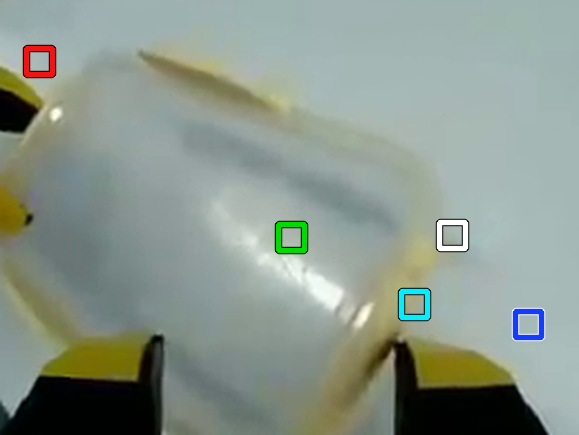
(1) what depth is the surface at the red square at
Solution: 34.4 centimeters.
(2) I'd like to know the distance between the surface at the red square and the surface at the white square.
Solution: 34.6 centimeters.
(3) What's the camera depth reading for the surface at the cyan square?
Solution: 18.7 centimeters.
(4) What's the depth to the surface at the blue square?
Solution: 16.6 centimeters.
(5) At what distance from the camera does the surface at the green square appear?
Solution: 19.1 centimeters.
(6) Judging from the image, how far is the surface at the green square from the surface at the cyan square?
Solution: 5.7 centimeters.
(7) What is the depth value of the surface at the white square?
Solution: 18.9 centimeters.
